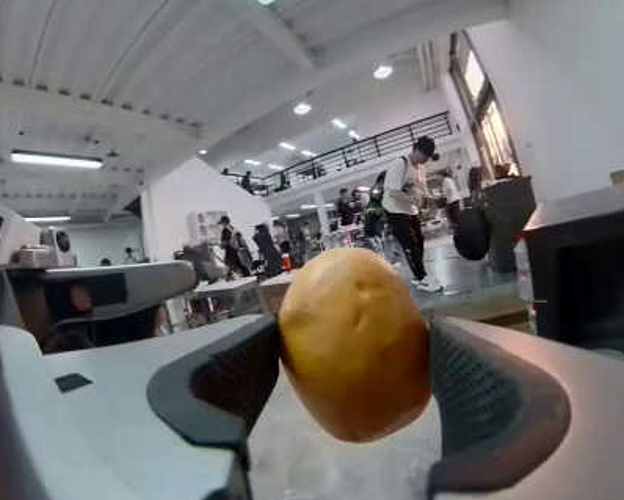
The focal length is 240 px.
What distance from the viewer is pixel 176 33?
135.8 centimetres

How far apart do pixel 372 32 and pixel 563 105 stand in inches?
77.70

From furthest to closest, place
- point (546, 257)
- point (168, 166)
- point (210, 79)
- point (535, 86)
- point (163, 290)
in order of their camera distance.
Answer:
1. point (168, 166)
2. point (210, 79)
3. point (535, 86)
4. point (546, 257)
5. point (163, 290)

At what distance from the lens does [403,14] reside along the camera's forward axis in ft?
5.036

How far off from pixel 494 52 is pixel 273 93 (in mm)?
2886

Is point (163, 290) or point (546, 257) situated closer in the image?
point (163, 290)

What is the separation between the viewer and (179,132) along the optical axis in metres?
2.800

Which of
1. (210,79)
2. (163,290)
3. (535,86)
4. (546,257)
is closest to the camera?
(163,290)

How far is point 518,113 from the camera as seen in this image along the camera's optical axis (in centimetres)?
192.2

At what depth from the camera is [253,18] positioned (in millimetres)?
1258

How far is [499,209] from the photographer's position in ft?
6.150

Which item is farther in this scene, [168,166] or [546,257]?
[168,166]

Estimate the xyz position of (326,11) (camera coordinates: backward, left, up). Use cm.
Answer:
(-146.0, -5.1, 207.9)

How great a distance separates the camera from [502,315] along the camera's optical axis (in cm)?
157.1

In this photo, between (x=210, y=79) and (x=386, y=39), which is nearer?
(x=386, y=39)

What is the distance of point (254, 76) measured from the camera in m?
2.205

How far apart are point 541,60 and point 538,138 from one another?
927mm

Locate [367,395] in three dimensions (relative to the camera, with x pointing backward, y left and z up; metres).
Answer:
(-0.090, -0.020, -0.059)

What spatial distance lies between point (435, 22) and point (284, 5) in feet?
4.833

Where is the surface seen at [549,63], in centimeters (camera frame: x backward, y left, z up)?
(-96.1, -192.3, 145.3)

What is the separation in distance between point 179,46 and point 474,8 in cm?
284.1

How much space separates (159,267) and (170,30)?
2317 mm

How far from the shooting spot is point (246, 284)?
305.2 cm
